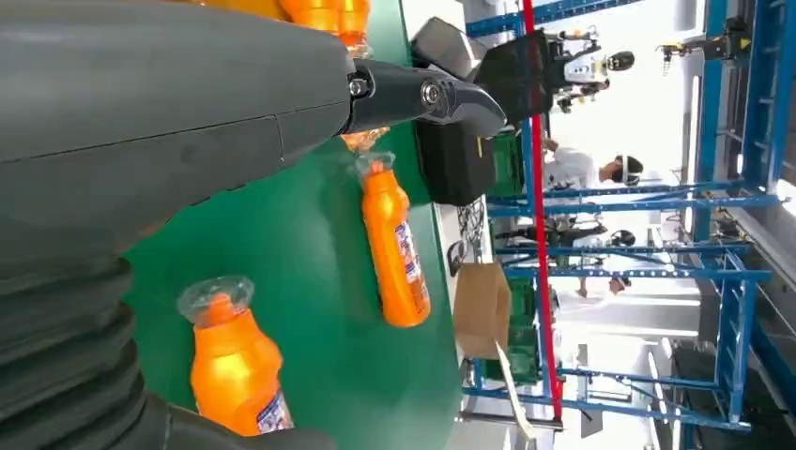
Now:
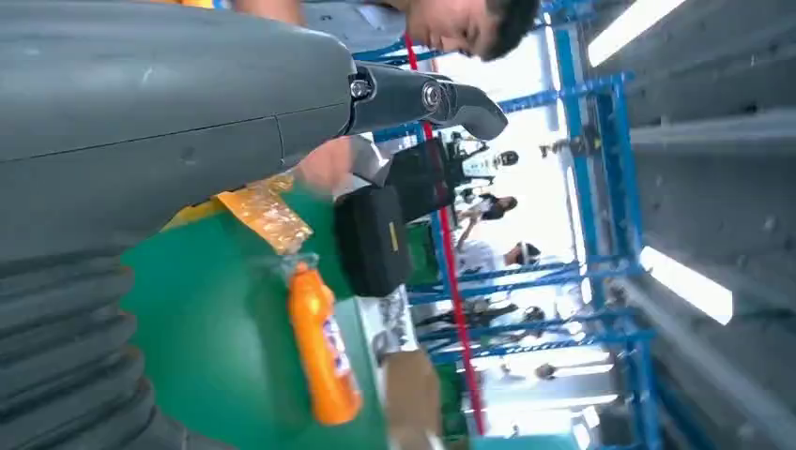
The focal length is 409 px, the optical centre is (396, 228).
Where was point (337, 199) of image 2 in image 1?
hidden
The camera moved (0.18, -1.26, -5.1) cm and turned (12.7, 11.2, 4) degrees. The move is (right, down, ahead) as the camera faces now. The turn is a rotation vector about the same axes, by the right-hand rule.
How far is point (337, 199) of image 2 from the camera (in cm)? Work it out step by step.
In image 1: hidden, so can't triangulate
Estimated depth: about 100.6 cm
